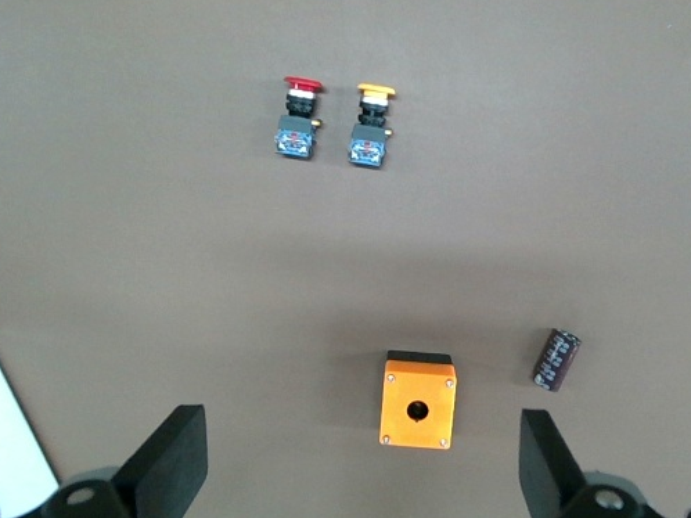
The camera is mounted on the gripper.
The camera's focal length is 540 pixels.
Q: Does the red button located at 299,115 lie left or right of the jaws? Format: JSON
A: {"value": "left"}
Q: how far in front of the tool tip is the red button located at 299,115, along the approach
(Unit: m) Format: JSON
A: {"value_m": 0.40}
